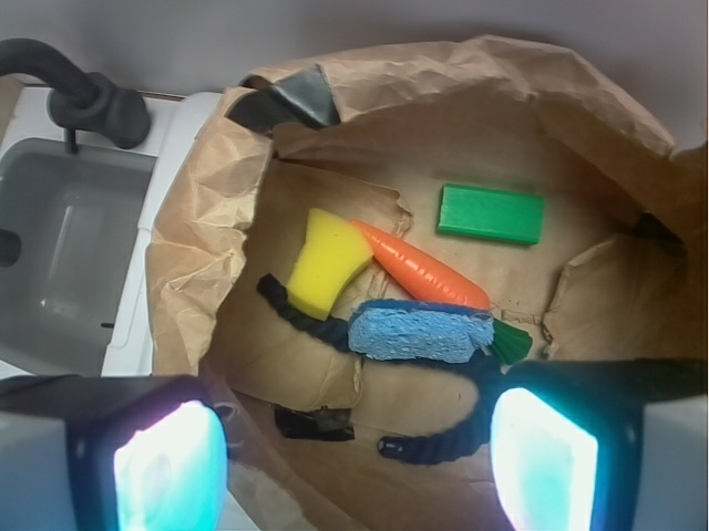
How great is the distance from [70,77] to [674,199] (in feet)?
1.106

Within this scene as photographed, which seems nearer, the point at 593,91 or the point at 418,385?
the point at 593,91

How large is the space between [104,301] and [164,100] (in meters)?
0.190

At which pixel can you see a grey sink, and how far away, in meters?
(61, 254), 0.339 meters

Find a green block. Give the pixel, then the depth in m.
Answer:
(490, 214), 0.220 m

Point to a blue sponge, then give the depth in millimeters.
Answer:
[421,331], 184 millimeters

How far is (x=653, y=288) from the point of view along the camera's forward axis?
0.206 meters

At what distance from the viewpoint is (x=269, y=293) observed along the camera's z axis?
0.766ft

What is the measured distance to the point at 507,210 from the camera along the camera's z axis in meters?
0.219

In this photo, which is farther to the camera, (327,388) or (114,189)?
(114,189)

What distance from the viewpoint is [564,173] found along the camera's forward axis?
21.6 cm

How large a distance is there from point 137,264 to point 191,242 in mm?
137

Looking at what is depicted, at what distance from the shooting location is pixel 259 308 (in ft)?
0.784

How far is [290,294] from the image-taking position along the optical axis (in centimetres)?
19.6

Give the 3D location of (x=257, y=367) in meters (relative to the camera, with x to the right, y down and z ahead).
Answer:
(-0.051, 0.063, 0.234)

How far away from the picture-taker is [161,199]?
0.836 feet

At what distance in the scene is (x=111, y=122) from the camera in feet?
0.815

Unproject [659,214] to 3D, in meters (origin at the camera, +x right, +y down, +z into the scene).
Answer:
(0.157, -0.028, 0.165)

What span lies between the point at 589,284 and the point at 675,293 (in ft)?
0.157

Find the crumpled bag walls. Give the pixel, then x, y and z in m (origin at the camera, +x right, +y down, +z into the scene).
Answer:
(187, 243), at (-0.058, -0.010, 0.140)

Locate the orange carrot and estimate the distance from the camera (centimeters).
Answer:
[423,267], 21.2 centimeters

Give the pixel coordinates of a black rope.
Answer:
(449, 437)

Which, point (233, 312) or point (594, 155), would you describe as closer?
point (594, 155)
